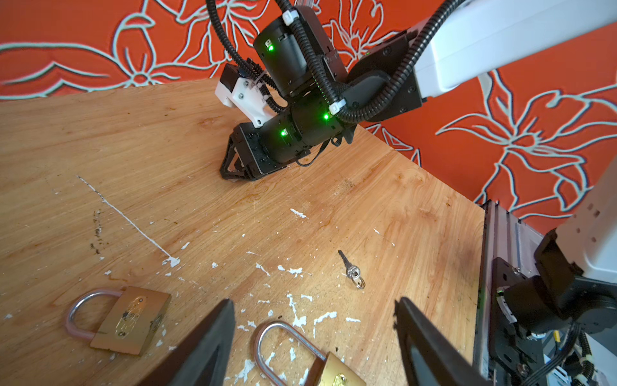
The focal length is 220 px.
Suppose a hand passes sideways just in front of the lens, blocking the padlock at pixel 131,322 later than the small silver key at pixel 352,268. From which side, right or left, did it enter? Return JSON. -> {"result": "right"}
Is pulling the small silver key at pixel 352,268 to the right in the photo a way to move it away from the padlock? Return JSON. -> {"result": "yes"}
